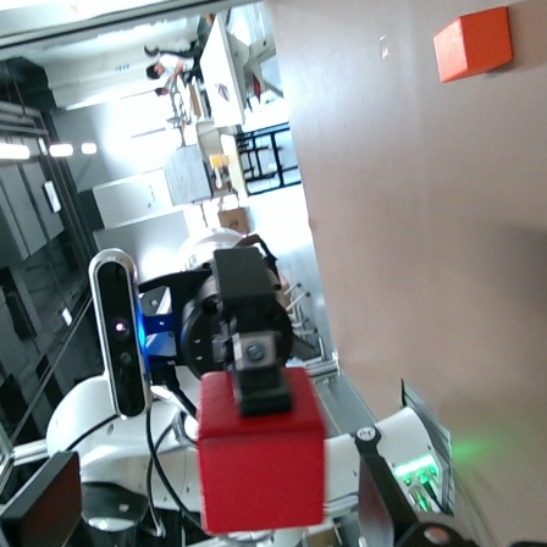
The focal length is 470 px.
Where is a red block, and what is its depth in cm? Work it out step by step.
Pixel: (261, 463)
Edge pixels: (198, 454), (323, 446)
Apparent size = √((323 − 198)² + (454 − 446)²) = 125 px
Actual size ≈ 4.9 cm
Depth = focal length × actual size ÷ apparent size = 470 × 4.9 ÷ 125 = 18.4 cm
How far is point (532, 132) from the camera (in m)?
0.451
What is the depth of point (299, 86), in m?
1.178
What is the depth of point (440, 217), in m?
0.669
